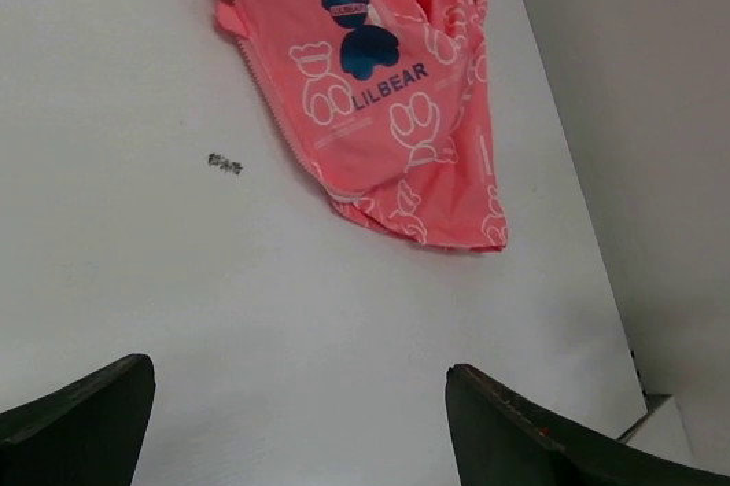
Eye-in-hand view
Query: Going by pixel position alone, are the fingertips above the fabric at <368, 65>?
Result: no
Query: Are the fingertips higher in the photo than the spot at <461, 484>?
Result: yes
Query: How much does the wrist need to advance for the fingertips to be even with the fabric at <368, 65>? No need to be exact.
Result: 35 cm
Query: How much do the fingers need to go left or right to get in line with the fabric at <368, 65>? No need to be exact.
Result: right: 4 cm
